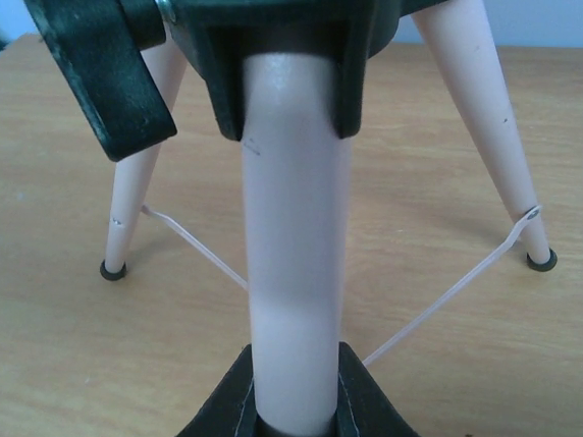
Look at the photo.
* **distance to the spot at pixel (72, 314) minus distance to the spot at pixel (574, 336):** 1.6 in
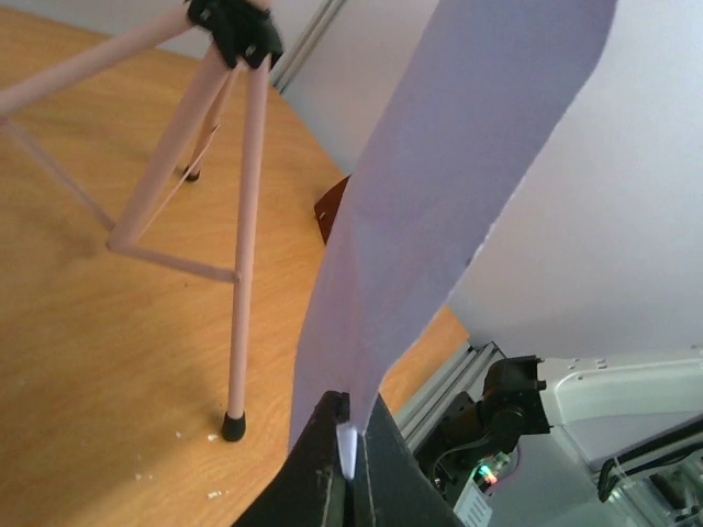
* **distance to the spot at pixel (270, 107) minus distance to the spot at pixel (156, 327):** 18.1 in
